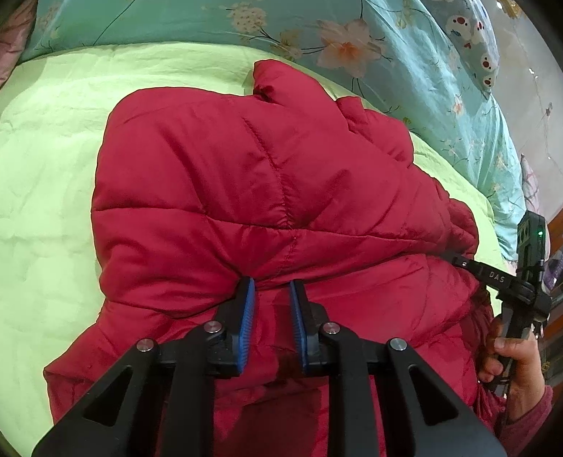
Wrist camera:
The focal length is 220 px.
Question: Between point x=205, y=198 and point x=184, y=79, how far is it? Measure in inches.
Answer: 8.4 inches.

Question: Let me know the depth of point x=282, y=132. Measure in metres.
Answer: 0.112 metres.

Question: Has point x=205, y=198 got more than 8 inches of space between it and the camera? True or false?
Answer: False.

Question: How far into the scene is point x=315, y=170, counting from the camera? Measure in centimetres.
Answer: 11.4 centimetres.

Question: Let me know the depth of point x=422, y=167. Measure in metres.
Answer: 0.385 metres.

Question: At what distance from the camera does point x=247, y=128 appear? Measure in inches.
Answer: 4.1 inches.

